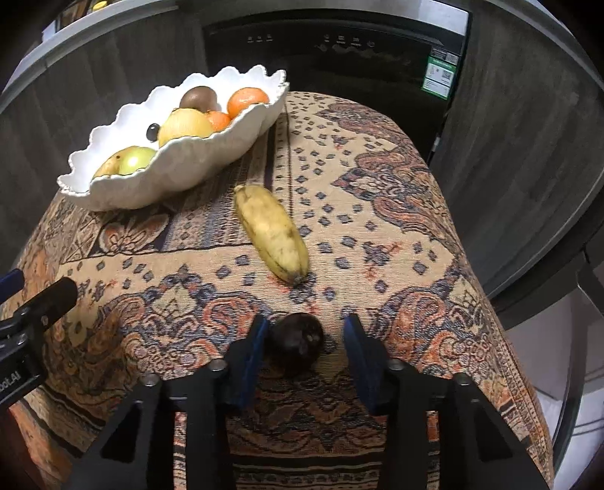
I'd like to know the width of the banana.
around 0.028 meters
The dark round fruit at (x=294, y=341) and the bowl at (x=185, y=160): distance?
around 0.134 meters
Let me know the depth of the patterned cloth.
around 0.143 meters
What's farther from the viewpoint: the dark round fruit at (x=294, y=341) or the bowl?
the bowl
